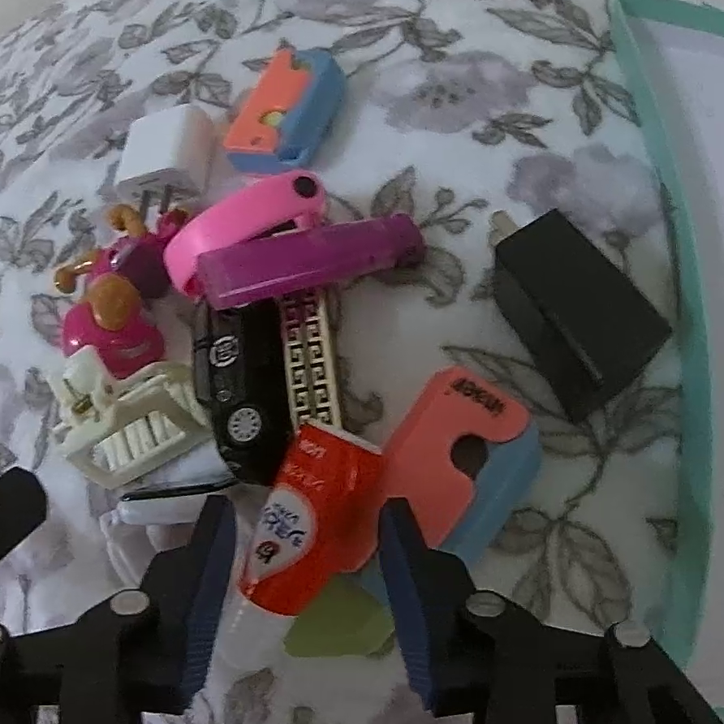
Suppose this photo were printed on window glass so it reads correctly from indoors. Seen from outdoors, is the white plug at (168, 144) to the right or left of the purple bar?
Right.
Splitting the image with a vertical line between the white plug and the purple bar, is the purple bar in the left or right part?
Right.
